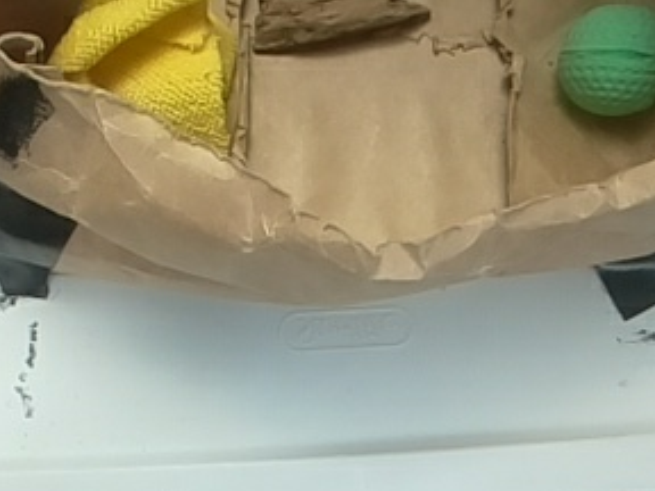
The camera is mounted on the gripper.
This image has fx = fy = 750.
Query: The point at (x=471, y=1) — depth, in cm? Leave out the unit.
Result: 31.2
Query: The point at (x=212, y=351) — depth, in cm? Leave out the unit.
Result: 28.2
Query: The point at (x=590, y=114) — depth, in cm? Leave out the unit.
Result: 30.3
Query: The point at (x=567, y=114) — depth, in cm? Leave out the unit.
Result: 30.3
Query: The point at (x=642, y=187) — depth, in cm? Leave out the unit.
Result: 17.4
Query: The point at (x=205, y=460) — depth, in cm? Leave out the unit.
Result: 27.4
